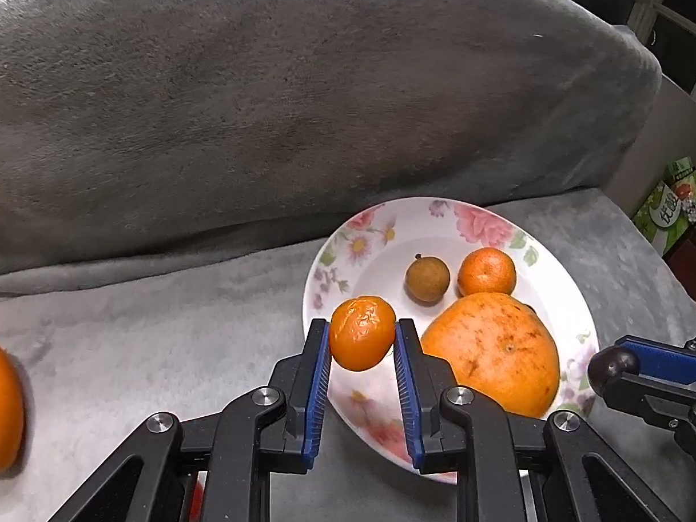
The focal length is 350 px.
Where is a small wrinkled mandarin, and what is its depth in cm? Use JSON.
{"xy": [361, 332], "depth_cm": 11.2}
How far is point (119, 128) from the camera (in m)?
0.12
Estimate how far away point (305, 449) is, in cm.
6.8
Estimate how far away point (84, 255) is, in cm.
16.8
